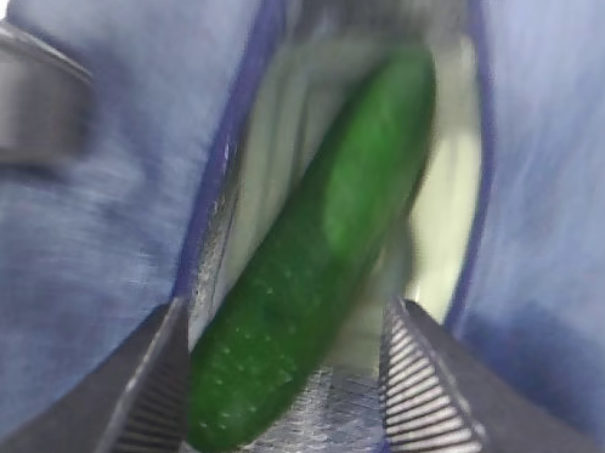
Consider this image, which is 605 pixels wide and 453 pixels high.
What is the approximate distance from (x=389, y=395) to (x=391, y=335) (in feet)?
0.040

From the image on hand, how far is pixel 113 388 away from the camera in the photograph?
0.085 m

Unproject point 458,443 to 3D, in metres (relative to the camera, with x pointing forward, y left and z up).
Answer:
(0.078, -0.020, -0.028)

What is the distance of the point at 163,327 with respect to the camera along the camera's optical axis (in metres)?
0.103

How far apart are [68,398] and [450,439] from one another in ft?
0.171

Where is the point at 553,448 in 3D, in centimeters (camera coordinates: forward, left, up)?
(7.2, -2.9, -2.6)

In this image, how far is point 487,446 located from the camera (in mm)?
72

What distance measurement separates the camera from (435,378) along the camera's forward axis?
0.090m

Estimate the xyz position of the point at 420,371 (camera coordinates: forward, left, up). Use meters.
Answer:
(0.095, -0.019, -0.023)

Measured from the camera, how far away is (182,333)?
112mm

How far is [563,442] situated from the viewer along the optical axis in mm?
73

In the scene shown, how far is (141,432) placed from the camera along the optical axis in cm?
8.8

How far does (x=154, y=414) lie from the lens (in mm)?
95

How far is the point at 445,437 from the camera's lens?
0.273 feet
